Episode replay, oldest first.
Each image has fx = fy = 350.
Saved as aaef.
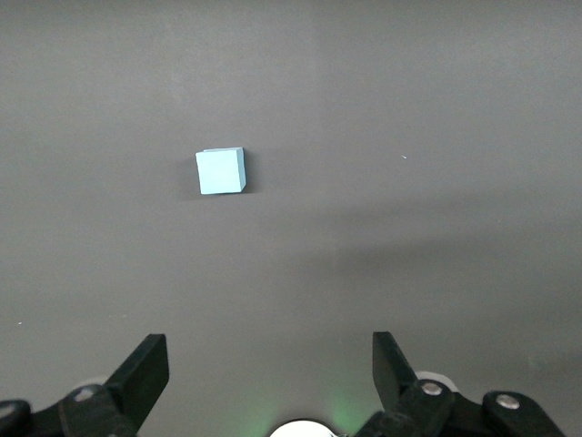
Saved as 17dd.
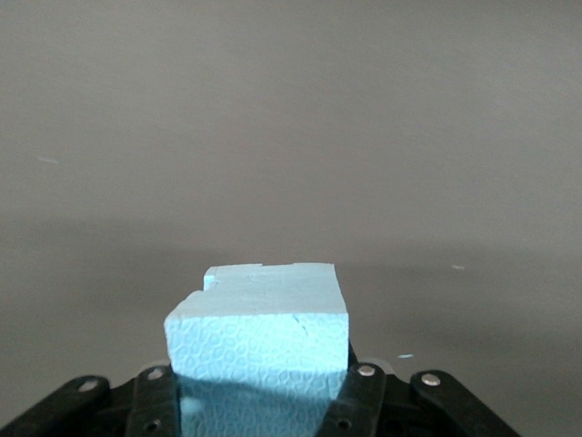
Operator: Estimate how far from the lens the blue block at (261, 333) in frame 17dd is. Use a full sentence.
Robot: By my estimate, the blue block at (261, 333) in frame 17dd is 0.115 meters from the camera.
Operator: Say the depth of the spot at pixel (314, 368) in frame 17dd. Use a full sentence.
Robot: From the lens, the spot at pixel (314, 368) in frame 17dd is about 0.117 meters away.
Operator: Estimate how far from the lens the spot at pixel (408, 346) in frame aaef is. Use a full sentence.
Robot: From the lens, the spot at pixel (408, 346) in frame aaef is about 0.645 meters away.
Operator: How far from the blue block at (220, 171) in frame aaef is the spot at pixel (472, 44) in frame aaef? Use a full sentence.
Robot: The spot at pixel (472, 44) in frame aaef and the blue block at (220, 171) in frame aaef sit about 0.418 meters from each other.
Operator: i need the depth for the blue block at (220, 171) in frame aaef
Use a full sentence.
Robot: The blue block at (220, 171) in frame aaef sits 0.503 meters from the camera.
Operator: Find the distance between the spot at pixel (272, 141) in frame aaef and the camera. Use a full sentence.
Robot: Looking through the camera, the spot at pixel (272, 141) in frame aaef is about 0.550 meters away.
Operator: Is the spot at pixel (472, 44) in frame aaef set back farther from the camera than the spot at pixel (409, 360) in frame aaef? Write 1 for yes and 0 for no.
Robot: 0
